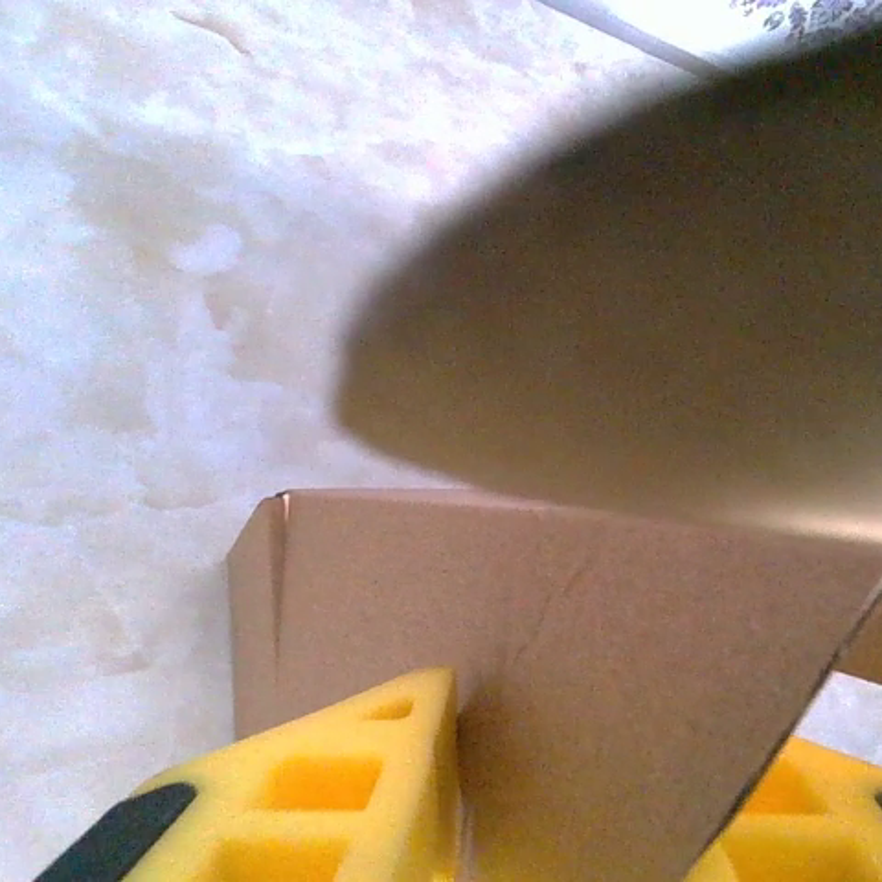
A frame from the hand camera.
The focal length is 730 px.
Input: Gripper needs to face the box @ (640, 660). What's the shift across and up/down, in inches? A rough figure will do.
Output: right 0 inches, up 1 inch
